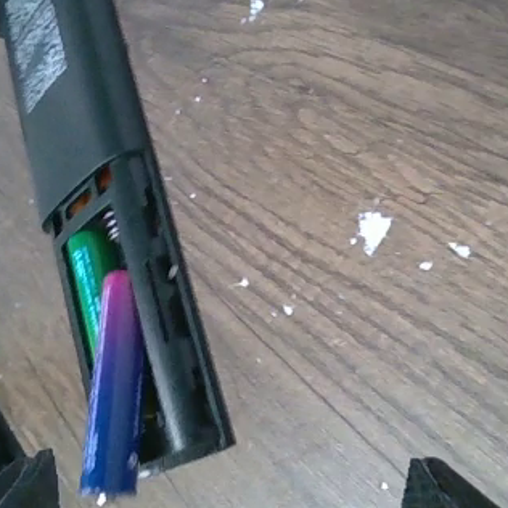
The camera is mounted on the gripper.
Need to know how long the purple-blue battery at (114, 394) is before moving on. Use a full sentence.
The span of the purple-blue battery at (114, 394) along its longest direction is 0.042 meters.
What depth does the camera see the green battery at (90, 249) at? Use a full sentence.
The estimated depth of the green battery at (90, 249) from the camera is 0.134 meters.
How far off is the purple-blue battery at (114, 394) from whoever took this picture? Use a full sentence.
The z-distance from the camera to the purple-blue battery at (114, 394) is 0.116 meters.
